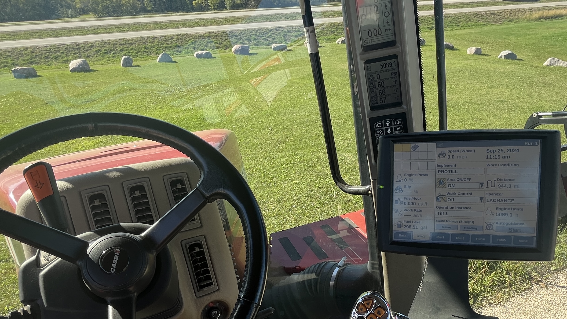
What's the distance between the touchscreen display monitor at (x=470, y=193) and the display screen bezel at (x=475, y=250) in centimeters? About 9.2 cm.
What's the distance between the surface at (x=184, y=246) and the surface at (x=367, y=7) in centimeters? About 65.2 cm.
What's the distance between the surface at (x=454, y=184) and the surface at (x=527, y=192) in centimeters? About 10.9 cm.
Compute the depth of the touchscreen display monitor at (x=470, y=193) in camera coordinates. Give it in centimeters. 81.9 cm or so.
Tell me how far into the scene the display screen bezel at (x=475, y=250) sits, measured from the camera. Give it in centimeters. The display screen bezel at (x=475, y=250) sits about 83.0 cm away.
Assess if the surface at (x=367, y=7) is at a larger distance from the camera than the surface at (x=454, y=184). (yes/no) yes
